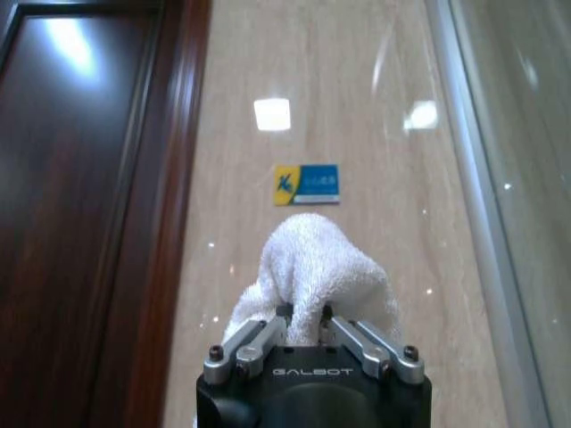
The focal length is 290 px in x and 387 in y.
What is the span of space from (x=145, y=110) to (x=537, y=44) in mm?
877

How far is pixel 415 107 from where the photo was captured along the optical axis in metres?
0.586

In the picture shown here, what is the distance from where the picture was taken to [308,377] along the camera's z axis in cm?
12.6

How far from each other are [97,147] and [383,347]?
2.552ft

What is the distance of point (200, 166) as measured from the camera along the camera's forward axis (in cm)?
56.7

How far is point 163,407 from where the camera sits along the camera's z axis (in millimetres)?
437

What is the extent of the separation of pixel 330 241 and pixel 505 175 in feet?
1.584

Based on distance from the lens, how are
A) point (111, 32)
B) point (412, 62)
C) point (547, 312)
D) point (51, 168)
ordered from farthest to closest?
point (111, 32) > point (51, 168) > point (412, 62) > point (547, 312)

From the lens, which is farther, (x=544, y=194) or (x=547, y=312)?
(x=544, y=194)

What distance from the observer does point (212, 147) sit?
579 millimetres

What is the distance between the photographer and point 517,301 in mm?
441

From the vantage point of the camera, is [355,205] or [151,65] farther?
[151,65]

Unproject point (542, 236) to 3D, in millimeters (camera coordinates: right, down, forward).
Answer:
(416, 22, 470)

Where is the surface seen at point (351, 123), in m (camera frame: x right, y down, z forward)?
(0.127, -0.145, 0.583)

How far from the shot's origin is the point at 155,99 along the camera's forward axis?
0.722 metres

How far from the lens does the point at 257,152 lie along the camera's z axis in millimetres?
572

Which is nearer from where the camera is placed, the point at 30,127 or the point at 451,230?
the point at 451,230

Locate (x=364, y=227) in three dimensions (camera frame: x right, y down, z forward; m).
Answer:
(0.134, 0.012, 0.515)

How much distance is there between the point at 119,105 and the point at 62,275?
1.091 ft

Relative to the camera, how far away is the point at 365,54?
2.079 feet

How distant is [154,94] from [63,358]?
48.5cm

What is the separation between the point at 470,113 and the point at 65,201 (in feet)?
2.906

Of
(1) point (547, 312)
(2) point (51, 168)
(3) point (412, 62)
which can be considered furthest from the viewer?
(2) point (51, 168)
